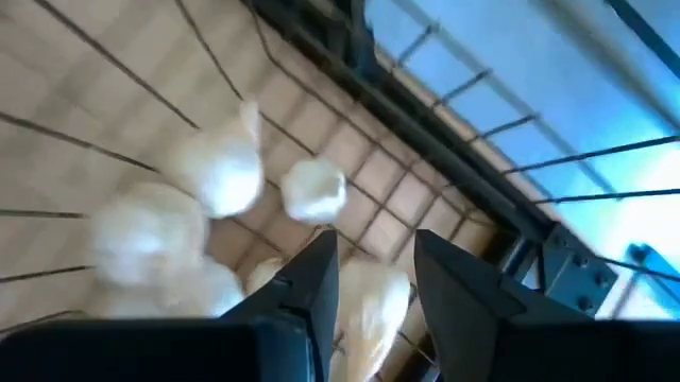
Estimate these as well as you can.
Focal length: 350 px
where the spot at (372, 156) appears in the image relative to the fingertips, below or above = Above.
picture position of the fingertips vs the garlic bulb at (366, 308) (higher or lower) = Higher.
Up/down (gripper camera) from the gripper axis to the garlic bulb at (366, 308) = Down.
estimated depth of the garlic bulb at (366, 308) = 19 cm.
